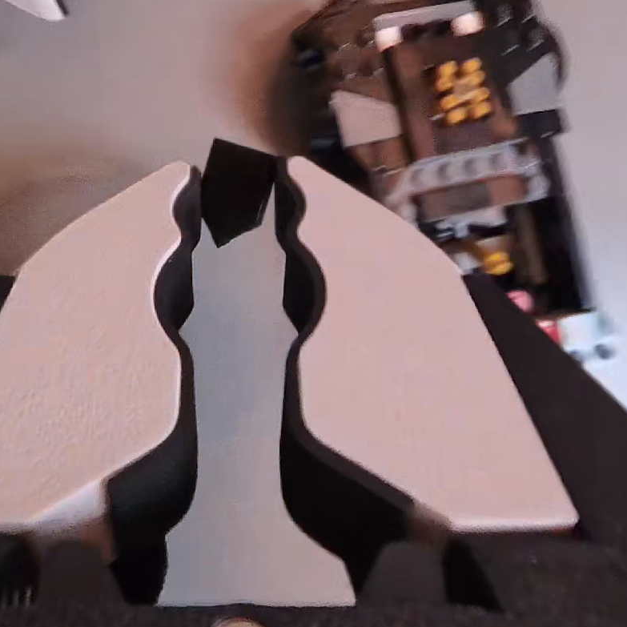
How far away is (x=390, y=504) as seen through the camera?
0.071 meters

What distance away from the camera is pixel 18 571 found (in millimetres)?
64

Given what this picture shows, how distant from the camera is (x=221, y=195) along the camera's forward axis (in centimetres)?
14.0

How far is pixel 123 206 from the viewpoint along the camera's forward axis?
10.6cm

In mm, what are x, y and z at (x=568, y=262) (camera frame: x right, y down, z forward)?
(69, -16, 187)

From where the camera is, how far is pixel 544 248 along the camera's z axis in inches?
7.67

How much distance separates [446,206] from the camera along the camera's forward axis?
0.569ft

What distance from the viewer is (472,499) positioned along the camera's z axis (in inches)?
2.80

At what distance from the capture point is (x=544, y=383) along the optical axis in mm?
84

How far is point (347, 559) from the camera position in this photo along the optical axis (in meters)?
0.081
